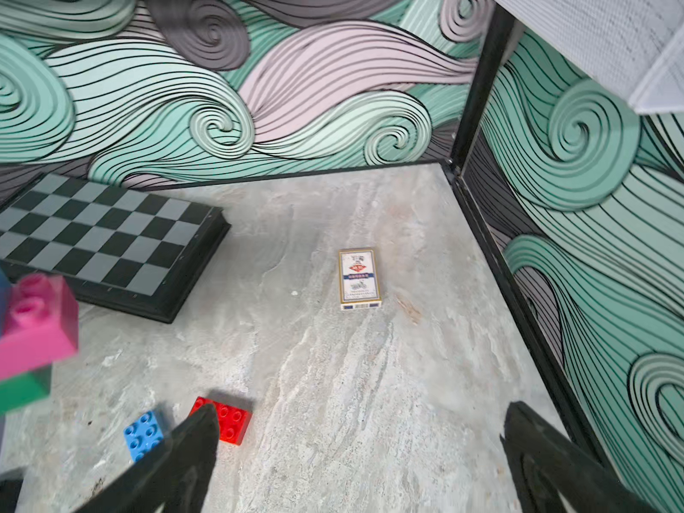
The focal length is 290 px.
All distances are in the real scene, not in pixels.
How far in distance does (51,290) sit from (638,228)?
45.2 centimetres

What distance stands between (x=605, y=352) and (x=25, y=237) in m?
0.801

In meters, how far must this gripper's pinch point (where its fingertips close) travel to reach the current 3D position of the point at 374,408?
0.282

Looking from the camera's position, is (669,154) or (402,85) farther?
(402,85)

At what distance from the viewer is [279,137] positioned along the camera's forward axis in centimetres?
58.0

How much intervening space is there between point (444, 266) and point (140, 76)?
1.852ft

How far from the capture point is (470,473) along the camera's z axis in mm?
309

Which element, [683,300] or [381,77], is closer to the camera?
[683,300]

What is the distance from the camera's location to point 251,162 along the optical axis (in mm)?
608

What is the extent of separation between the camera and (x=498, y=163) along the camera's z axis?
484mm

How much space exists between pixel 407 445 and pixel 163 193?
57.6cm

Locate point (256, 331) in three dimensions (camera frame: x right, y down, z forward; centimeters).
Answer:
(-11.7, 9.7, 40.9)

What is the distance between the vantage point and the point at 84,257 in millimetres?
430

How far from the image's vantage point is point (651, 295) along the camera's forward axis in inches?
10.74

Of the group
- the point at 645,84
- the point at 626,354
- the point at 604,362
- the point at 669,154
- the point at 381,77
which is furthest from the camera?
the point at 381,77

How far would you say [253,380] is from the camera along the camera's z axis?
1.224 ft

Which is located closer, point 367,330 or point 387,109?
point 367,330

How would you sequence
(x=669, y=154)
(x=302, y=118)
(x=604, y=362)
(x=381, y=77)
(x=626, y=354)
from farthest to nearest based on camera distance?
(x=302, y=118) → (x=381, y=77) → (x=604, y=362) → (x=626, y=354) → (x=669, y=154)

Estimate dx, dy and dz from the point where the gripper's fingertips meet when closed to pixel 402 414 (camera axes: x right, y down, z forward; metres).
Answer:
(0.068, 0.126, 0.248)

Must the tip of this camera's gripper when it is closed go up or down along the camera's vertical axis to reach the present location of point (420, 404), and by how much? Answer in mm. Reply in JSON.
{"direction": "down", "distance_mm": 118}

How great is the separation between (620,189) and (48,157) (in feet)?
2.836

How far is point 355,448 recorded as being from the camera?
1.073 ft

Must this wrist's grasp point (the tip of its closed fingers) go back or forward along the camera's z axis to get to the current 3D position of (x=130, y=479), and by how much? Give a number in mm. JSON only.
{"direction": "back", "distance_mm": 28}

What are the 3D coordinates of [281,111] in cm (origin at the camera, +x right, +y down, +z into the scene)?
(-11.1, -25.4, 54.5)

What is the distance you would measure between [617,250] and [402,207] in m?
0.322

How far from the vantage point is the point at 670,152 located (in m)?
0.245

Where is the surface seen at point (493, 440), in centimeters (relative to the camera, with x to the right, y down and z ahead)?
(17.4, 19.7, 32.5)
